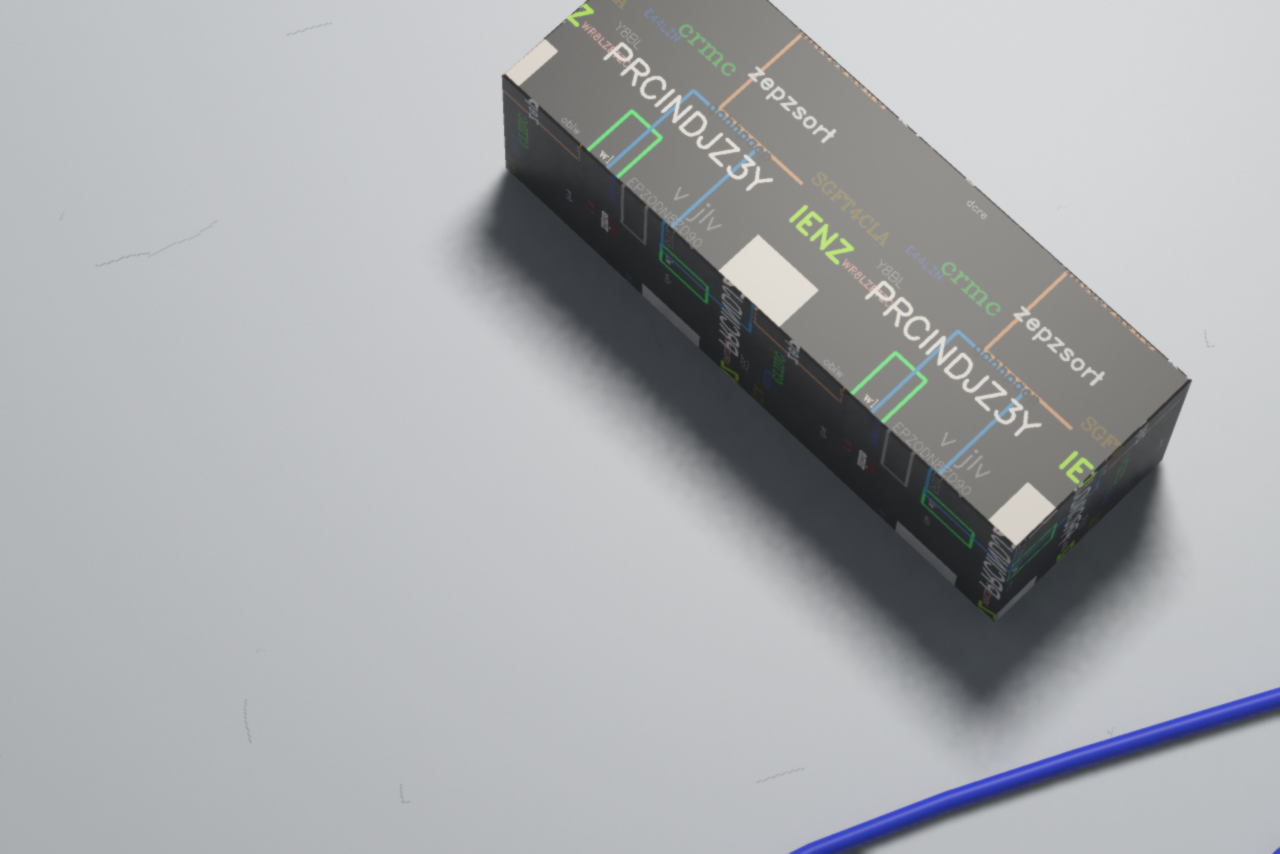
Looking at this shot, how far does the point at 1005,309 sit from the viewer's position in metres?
1.150

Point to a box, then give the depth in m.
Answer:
[844,279], 1.153 m

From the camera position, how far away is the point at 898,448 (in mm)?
1140

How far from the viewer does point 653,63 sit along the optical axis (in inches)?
46.31

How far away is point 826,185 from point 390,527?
0.163m

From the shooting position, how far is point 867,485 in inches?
46.61

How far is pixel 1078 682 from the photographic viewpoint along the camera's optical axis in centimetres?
117.9

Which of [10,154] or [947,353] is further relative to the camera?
[10,154]

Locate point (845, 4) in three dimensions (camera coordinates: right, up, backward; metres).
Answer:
(0.064, 0.131, -1.257)

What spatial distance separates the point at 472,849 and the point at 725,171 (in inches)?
8.14

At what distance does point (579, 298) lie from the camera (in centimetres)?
122.0

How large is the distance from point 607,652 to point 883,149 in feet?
0.545

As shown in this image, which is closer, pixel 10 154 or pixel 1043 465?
pixel 1043 465

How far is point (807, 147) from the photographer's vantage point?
1.167 meters

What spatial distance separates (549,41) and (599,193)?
0.152 feet

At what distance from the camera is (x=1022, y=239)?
115.8 cm

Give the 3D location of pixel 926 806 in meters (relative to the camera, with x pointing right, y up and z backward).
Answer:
(0.082, -0.108, -1.159)
